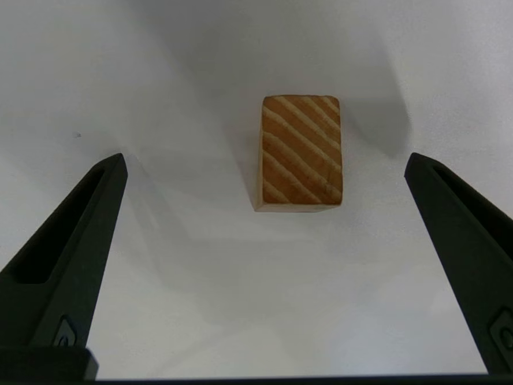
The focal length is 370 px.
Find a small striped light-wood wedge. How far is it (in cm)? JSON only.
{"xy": [298, 184], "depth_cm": 11.5}
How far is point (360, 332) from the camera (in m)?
0.201
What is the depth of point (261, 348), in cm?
20.7
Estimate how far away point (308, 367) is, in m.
0.221
